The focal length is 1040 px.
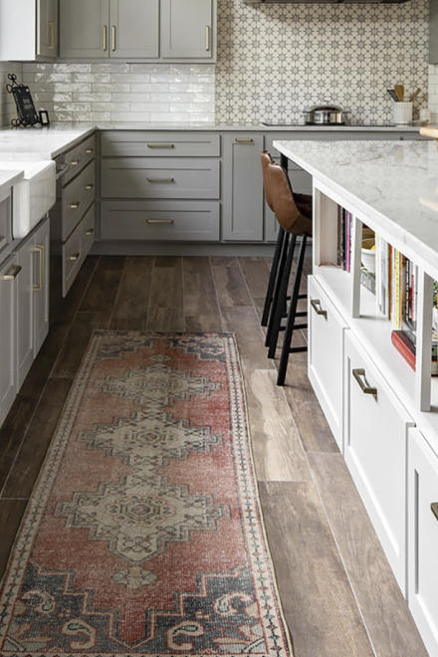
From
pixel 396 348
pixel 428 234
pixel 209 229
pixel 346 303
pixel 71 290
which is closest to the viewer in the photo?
pixel 428 234

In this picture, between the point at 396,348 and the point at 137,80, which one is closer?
the point at 396,348

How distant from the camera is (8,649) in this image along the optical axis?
2.14 meters

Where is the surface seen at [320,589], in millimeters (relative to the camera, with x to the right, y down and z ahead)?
(233, 608, 2473)

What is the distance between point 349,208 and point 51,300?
243cm

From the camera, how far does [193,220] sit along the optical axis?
7098mm

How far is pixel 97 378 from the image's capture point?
419 cm

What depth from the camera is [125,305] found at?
564 centimetres

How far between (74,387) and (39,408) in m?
0.30

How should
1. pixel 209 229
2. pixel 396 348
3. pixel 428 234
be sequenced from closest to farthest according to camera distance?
pixel 428 234 < pixel 396 348 < pixel 209 229

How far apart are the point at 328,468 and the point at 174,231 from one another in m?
4.05

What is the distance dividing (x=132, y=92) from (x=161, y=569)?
5.49m

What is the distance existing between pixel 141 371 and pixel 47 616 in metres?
2.09

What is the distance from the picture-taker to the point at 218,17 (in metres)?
7.35

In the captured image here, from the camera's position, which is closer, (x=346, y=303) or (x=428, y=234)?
(x=428, y=234)

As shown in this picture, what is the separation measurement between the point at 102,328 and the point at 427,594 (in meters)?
3.24

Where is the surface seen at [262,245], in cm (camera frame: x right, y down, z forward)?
(30, -58, 727)

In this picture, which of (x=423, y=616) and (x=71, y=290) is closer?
(x=423, y=616)

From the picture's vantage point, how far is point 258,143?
6983mm

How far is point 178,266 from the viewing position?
22.6ft

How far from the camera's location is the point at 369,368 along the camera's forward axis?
264cm

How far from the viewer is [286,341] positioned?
4.05 metres

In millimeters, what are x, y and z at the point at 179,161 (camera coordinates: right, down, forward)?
(-269, -1138, 7027)
